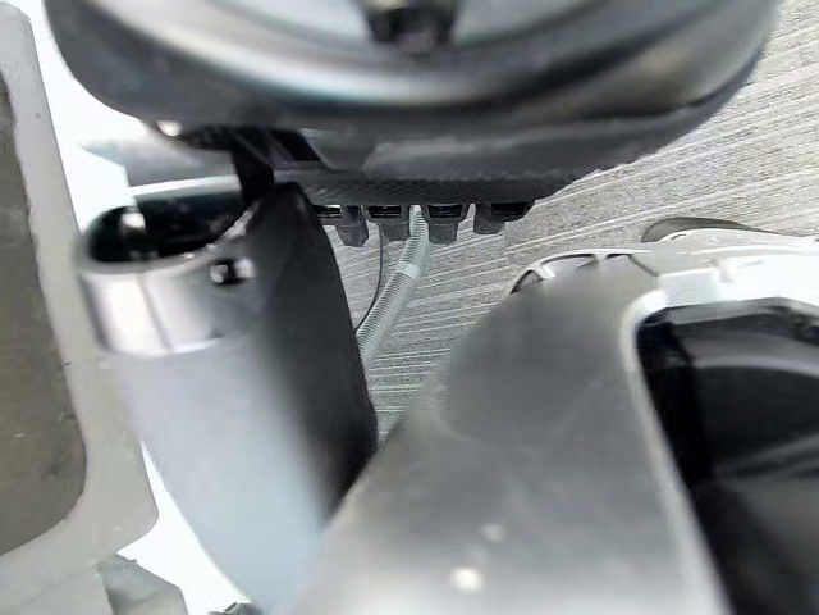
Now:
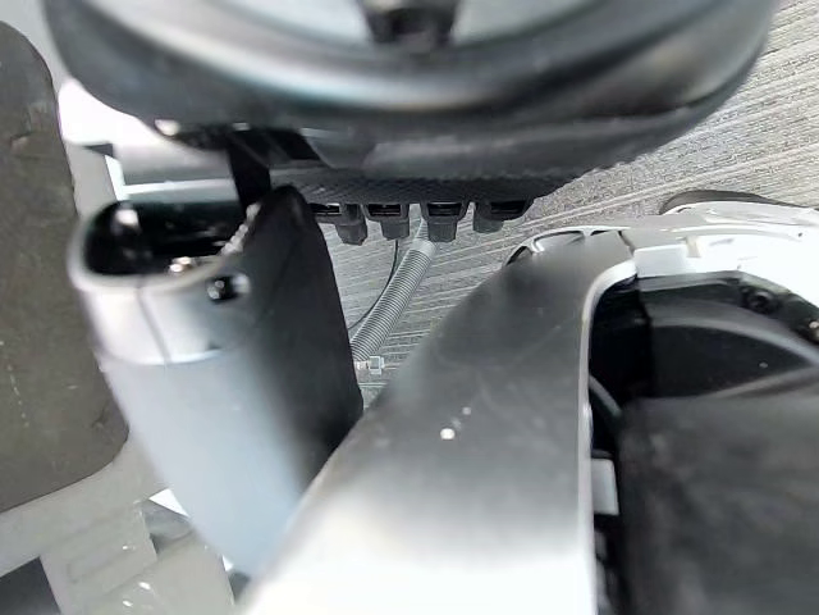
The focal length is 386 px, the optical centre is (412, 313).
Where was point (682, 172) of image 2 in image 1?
[663, 199]
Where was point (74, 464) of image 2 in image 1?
[21, 523]
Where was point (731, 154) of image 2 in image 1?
[710, 182]
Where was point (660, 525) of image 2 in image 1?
out of view
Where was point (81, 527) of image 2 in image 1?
[29, 594]
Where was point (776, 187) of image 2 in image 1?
[754, 215]
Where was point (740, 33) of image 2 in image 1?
on the gripper
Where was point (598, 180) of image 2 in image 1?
[580, 205]
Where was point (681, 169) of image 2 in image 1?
[662, 196]
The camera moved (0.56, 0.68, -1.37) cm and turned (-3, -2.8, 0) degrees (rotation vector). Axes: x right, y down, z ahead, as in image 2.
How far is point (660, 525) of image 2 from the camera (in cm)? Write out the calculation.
In image 1: out of view, so can't triangulate
Depth ≈ 5.7 cm
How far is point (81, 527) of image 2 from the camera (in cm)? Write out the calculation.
In image 1: (29, 594)
Lens distortion: too large to triangulate
Depth ≈ 17.3 cm
